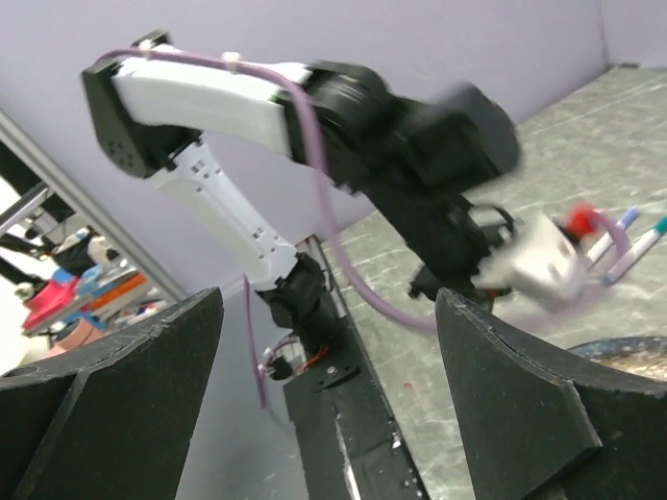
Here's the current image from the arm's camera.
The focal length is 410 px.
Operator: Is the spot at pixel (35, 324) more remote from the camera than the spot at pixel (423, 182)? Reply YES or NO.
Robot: YES
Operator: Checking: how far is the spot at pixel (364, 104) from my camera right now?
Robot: Approximately 294 millimetres.
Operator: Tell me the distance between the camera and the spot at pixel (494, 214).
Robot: The camera is 362 millimetres from the spot at pixel (494, 214).
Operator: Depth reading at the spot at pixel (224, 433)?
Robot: I'd say 580 millimetres.
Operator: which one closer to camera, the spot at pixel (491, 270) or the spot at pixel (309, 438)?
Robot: The spot at pixel (491, 270) is the nearer one.
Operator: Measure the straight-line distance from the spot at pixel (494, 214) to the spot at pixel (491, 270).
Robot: Just about 66 millimetres.
